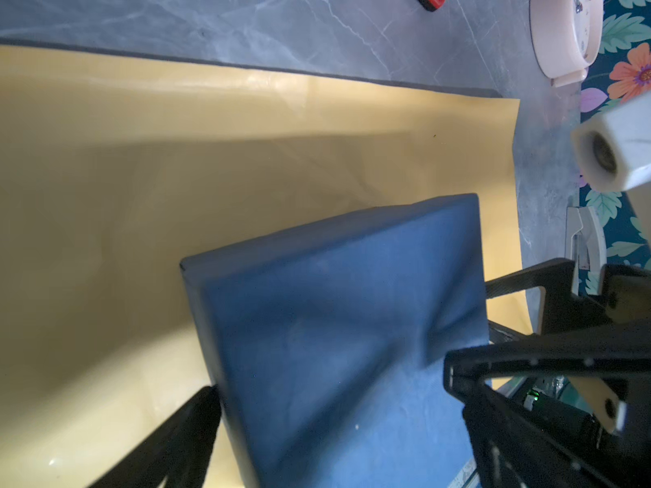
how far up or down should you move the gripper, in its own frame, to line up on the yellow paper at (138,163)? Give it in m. 0.065 up
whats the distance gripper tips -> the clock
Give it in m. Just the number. 0.422
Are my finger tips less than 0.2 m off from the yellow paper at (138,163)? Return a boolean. true
